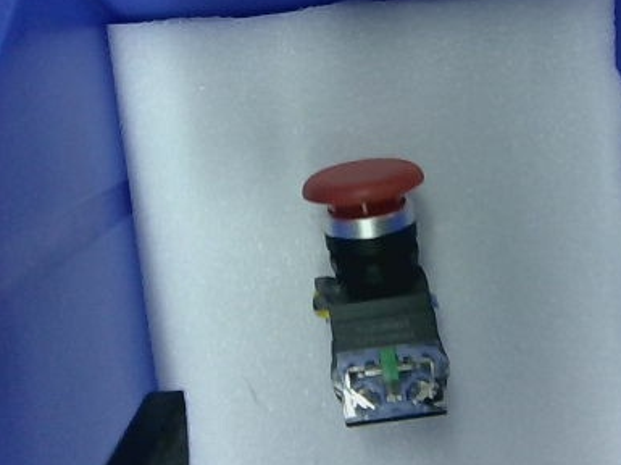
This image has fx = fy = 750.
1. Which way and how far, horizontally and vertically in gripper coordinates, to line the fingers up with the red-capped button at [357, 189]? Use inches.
0.6 inches left, then 1.4 inches up
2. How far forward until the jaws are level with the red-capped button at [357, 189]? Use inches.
2.6 inches
